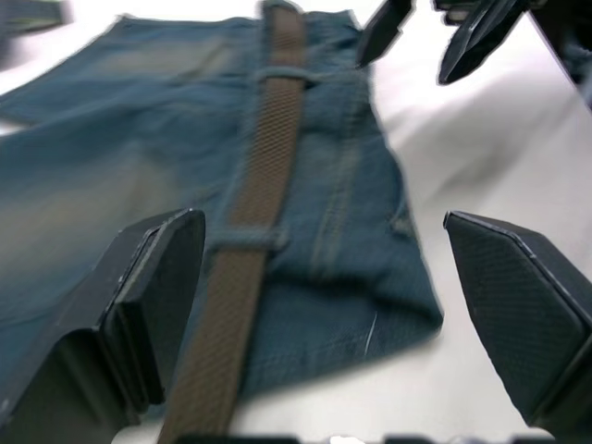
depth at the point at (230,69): 0.32 meters.
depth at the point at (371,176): 0.24 meters.
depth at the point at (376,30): 0.24 meters.
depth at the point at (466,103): 0.30 meters.
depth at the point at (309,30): 0.35 meters.
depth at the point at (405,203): 0.23 meters.
